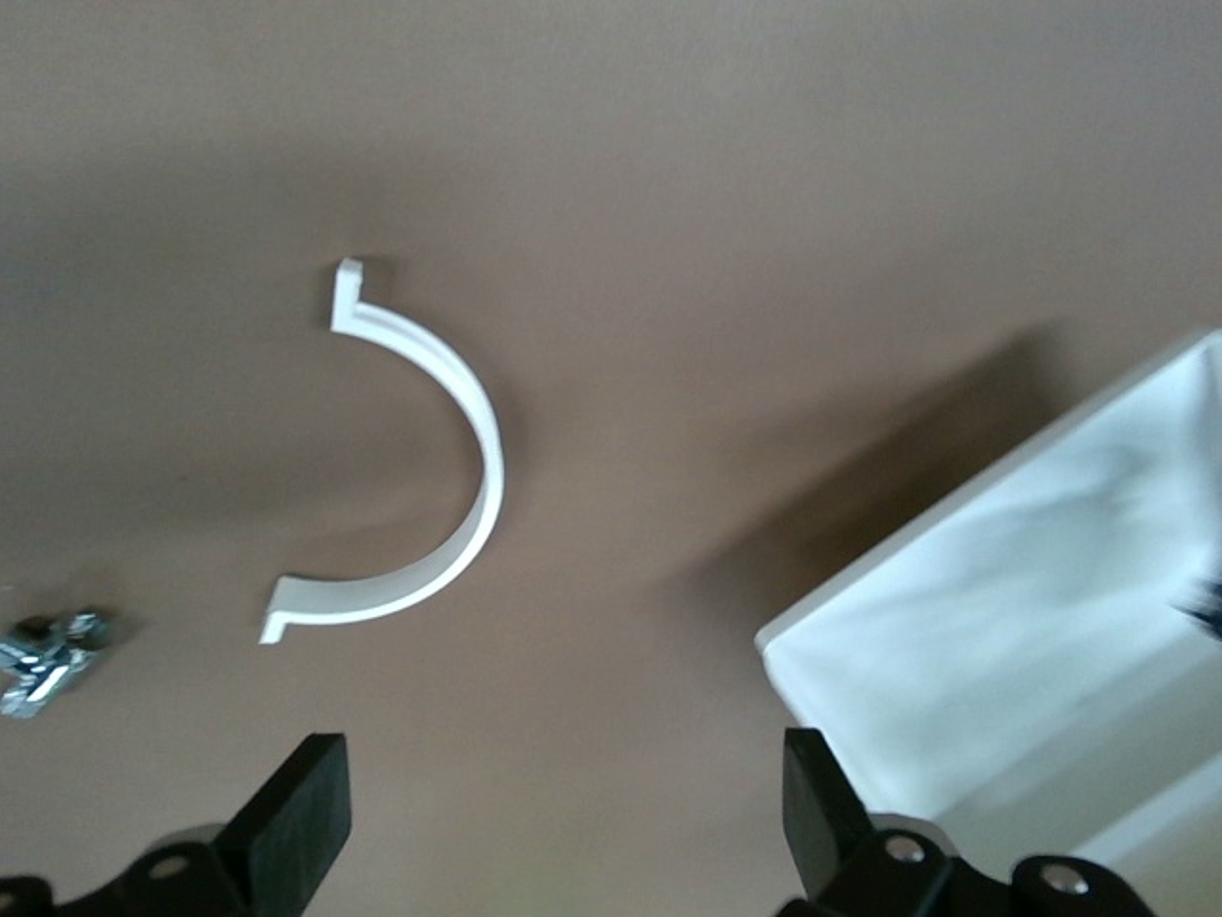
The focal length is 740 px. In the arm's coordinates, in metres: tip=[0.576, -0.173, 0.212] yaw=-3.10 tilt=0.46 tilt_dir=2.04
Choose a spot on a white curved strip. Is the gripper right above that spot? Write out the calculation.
White curved strip: at (298, 600)
Going straight down, the gripper lands at: (500, 381)
Gap right in the image: about -0.110 m
Gap up in the image: about -0.101 m
Image right, in the arm's axes = (cos(yaw), sin(yaw)) = (cos(-3.10), sin(-3.10)) = (-0.999, -0.042)
Image up, in the arm's axes = (-sin(yaw), cos(yaw)) = (0.042, -0.999)
Move = gap right * image right + gap up * image up = -0.110 * (-0.999, -0.042) + (-0.101) * (0.042, -0.999) = (0.106, 0.106) m
New position = tip + move = (0.576, -0.173) + (0.106, 0.106) = (0.682, -0.067) m
Length of the move = sqrt(0.106^2 + 0.106^2) = 0.150 m
Lined up (within 0.02 m)? 0.150 >= 0.02, so no
